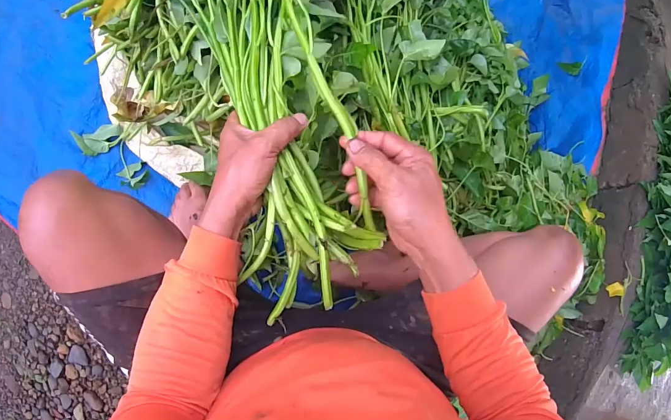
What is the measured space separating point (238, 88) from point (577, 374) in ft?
3.040

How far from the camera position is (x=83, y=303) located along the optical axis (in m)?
0.323

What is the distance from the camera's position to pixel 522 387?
13.23 inches

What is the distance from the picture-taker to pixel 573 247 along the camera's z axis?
1.575 feet

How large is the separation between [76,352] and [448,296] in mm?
777

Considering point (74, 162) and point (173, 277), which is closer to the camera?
point (173, 277)

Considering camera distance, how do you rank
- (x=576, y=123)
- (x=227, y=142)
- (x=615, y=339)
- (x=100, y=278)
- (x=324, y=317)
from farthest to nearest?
(x=576, y=123)
(x=615, y=339)
(x=324, y=317)
(x=227, y=142)
(x=100, y=278)

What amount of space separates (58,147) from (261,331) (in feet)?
2.126

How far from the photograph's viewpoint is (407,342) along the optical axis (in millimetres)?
495

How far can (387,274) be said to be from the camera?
2.322 ft

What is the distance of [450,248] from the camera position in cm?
36.6

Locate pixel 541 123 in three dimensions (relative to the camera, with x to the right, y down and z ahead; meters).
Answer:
(0.583, -0.245, 0.944)

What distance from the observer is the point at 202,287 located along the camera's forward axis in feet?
1.200

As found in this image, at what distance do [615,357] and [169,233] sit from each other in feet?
3.179

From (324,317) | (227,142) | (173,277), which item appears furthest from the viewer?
(324,317)

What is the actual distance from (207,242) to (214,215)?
1.18 inches

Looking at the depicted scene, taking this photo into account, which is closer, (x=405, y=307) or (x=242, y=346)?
(x=242, y=346)

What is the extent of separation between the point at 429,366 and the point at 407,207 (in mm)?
247

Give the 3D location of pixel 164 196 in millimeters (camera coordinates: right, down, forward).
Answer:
(-362, -29, 749)

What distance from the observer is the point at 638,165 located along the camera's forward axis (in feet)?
2.658

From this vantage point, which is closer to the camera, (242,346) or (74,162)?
(242,346)

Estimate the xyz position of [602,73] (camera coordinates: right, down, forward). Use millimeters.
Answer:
(931, -474, 1020)

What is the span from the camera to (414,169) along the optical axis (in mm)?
375
